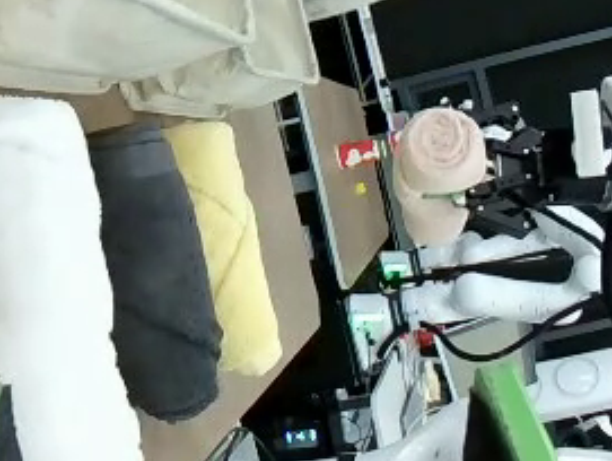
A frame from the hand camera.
Find the distance between the spot at pixel column 337, row 175 and the camera. Report lengths in inches.
~95.7in
Is the spot at pixel column 143, row 215 more in the foreground than the spot at pixel column 366, row 308?
yes
What depth would a depth sensor at the camera report for the spot at pixel column 68, row 355? Report lengths in inches.
~15.3in
